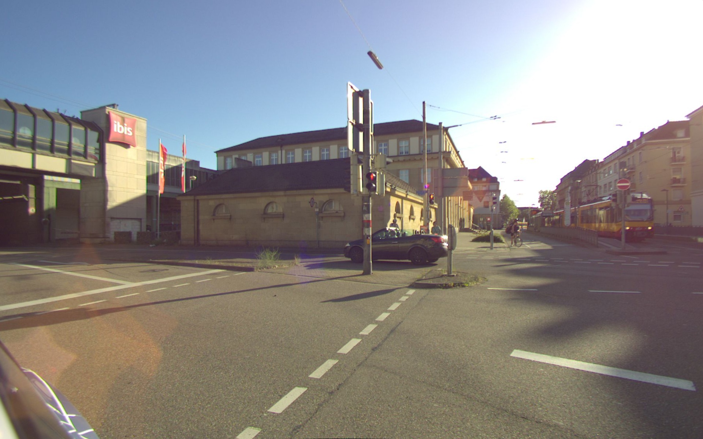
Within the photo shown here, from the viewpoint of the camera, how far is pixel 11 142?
2700cm

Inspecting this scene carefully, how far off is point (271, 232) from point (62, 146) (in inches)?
820

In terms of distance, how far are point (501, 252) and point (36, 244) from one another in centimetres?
3838

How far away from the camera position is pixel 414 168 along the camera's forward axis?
4693cm

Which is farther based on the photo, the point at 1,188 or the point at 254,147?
the point at 254,147

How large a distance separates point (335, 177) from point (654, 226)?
2318cm

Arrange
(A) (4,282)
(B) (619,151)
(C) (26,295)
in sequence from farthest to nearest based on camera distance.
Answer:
1. (B) (619,151)
2. (A) (4,282)
3. (C) (26,295)

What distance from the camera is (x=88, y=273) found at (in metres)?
11.9

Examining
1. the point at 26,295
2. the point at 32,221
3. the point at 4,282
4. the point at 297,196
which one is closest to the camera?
the point at 26,295

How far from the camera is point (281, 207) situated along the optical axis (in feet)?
95.5

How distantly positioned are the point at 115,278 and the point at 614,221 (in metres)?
32.2

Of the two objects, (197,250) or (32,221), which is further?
(32,221)

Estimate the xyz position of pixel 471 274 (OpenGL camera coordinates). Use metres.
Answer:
(3.04, -1.33, -8.84)

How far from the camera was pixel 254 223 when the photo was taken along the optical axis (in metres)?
24.5

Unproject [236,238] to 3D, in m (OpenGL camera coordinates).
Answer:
(-7.49, -1.35, -25.00)

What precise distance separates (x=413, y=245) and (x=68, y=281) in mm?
10500

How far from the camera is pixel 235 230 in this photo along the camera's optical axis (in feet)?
82.1

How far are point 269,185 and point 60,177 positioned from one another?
19096 mm

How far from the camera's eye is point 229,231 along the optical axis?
82.9 ft

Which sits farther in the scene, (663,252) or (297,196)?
(297,196)

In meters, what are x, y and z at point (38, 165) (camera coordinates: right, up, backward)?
(-22.43, 3.74, -26.63)

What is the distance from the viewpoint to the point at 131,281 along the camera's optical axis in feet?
31.7

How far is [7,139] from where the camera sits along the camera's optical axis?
25.0m
